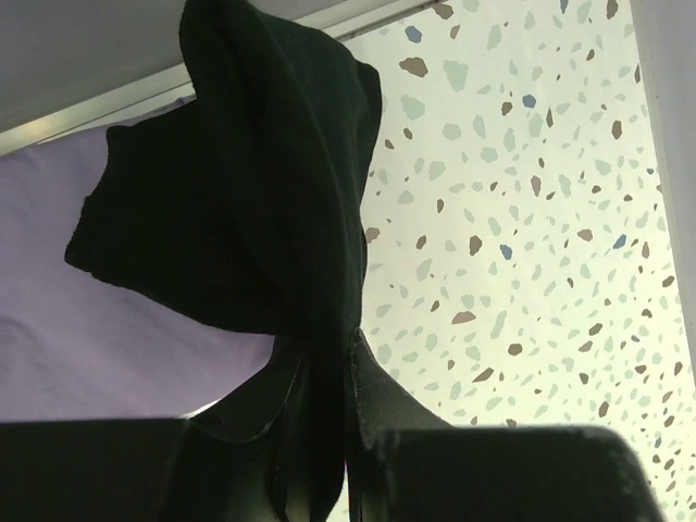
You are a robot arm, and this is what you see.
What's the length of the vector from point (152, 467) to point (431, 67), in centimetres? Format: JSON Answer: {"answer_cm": 38.6}
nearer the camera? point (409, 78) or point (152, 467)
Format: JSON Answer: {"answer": "point (152, 467)"}
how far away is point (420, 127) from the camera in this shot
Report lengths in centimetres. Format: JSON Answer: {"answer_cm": 37.0}
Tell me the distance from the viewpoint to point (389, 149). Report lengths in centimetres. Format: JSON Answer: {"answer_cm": 36.4}
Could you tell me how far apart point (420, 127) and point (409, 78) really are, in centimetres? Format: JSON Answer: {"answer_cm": 4.1}
